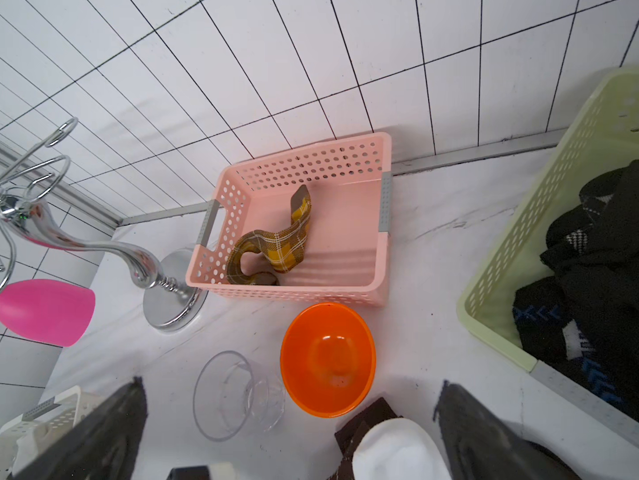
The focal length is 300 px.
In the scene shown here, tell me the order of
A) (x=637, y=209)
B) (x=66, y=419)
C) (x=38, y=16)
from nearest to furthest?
(x=637, y=209) < (x=38, y=16) < (x=66, y=419)

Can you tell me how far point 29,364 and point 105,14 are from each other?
69.5 cm

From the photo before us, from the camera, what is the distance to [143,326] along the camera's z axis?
55.5cm

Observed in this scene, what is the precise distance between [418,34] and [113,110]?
0.466 meters

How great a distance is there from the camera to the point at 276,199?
0.549 metres

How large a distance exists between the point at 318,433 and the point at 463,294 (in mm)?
224

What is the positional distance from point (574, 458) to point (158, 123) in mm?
631

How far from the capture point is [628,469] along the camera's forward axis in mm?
264

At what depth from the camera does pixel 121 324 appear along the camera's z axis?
23.02 inches

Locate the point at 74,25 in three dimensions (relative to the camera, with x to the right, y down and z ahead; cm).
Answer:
(-31.6, -25.6, 34.5)

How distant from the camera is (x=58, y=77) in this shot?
41.2 cm

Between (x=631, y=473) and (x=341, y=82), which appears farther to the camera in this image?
(x=341, y=82)

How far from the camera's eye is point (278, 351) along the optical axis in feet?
1.382

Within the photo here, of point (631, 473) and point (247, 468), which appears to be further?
point (247, 468)

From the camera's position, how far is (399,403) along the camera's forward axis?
13.39 inches

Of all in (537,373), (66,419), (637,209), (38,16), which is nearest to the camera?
(537,373)

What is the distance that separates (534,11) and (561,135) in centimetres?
16.9

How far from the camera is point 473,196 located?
1.343 feet

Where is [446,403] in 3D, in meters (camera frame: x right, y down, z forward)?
(0.039, 0.048, 0.100)

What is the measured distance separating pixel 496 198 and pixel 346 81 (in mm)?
235

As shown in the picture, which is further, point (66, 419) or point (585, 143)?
point (66, 419)

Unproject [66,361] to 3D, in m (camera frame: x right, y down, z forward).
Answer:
(-0.551, 0.246, 0.603)

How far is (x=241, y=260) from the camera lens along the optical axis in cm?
47.6
